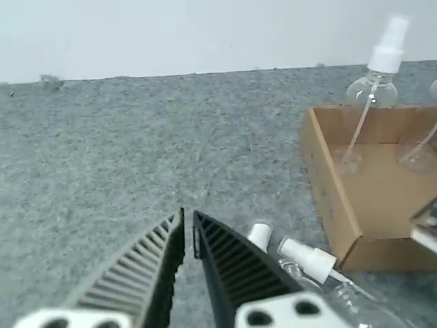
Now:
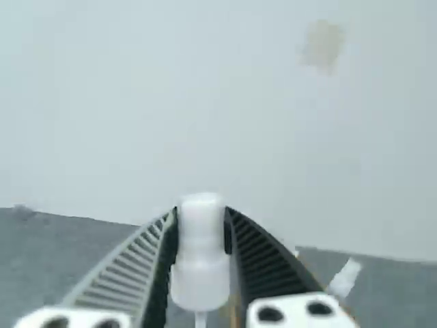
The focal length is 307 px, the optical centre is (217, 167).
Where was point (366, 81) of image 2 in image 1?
out of view
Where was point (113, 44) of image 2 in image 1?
out of view
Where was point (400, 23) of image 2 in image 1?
out of view
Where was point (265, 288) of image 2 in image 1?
on the gripper
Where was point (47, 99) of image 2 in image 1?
out of view
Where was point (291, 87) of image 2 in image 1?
out of view
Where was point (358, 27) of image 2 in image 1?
out of view
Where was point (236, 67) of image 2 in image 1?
out of view
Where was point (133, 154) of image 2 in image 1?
out of view
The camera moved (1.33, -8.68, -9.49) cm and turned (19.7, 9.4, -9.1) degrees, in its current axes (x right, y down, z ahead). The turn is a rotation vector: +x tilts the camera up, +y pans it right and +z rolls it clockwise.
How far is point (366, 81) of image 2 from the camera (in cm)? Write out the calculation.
Same point in image 1: out of view, so can't triangulate
Depth ≈ 45.1 cm
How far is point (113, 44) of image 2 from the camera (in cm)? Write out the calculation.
Same point in image 1: out of view, so can't triangulate
Depth ≈ 45.2 cm
